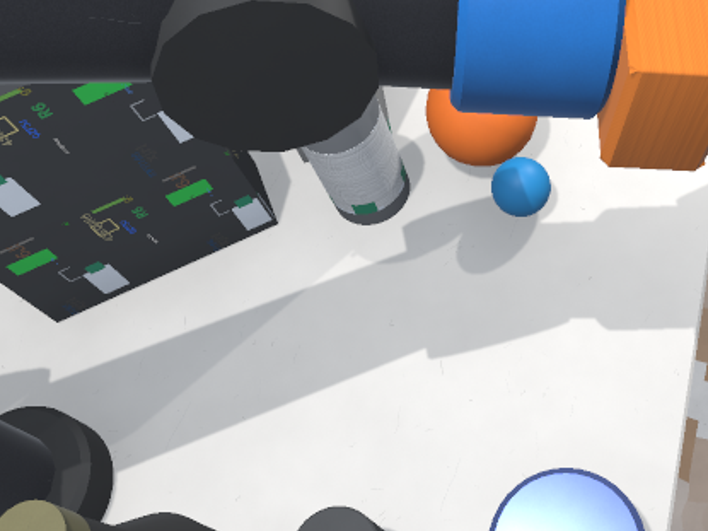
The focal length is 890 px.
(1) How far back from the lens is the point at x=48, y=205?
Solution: Approx. 56 cm
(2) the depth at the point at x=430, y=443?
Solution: Approx. 54 cm
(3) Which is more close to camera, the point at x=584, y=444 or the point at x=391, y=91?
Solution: The point at x=584, y=444
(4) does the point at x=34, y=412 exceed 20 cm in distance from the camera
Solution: Yes
